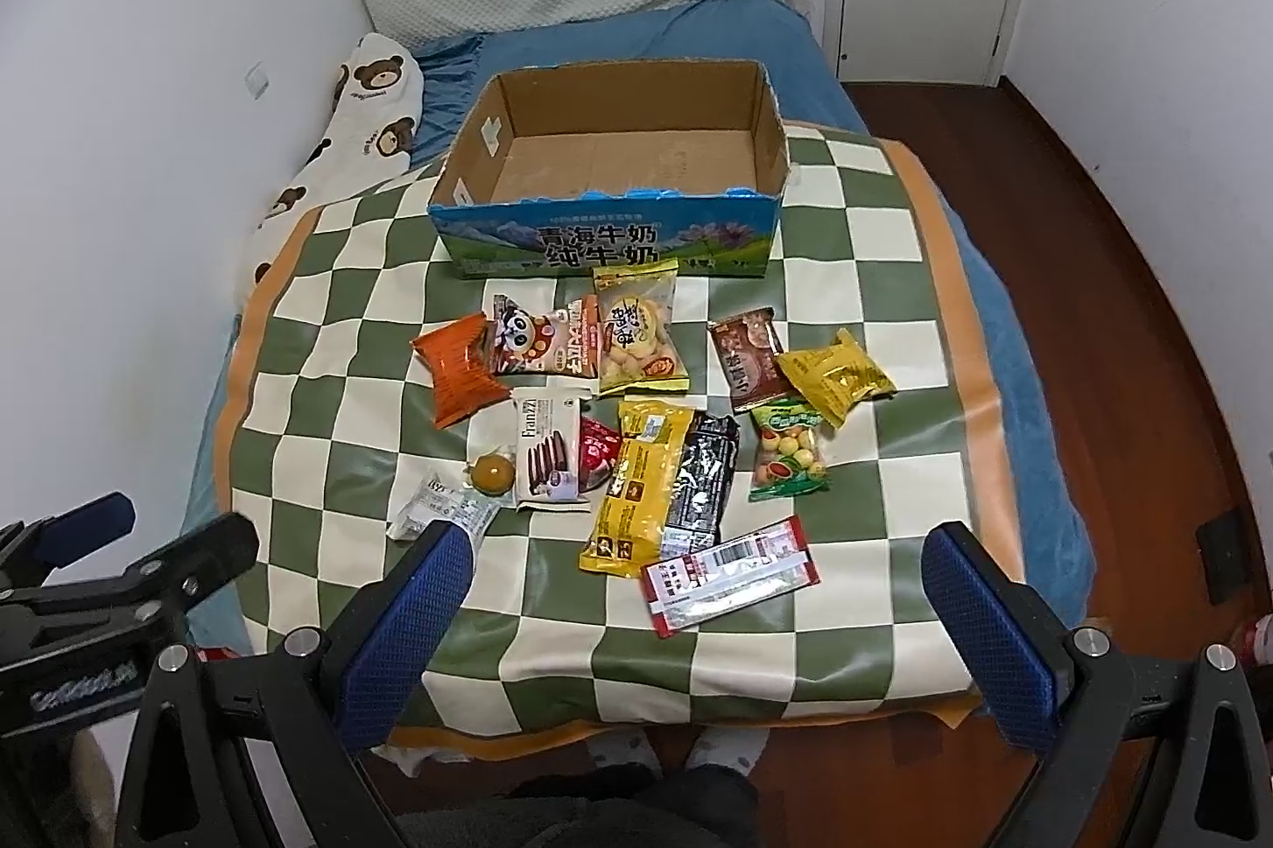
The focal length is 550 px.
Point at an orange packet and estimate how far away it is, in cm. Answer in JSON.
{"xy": [458, 369], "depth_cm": 46.7}
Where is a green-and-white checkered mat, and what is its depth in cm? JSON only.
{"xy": [334, 337], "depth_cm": 50.9}
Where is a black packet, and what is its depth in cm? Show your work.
Position in the image: (701, 481)
Edges: (674, 483), (729, 494)
Size in the image = √((729 − 674)² + (494 − 483)²) = 56 px
Physical size ≈ 4.6 cm
Distance from the camera = focal length × physical size ÷ size in the image = 550 × 4.6 ÷ 56 = 45.2 cm
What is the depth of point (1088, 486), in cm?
108.6
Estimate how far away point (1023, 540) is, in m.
0.39
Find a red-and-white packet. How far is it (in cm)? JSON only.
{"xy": [732, 573], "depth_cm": 39.6}
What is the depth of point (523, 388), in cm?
48.5
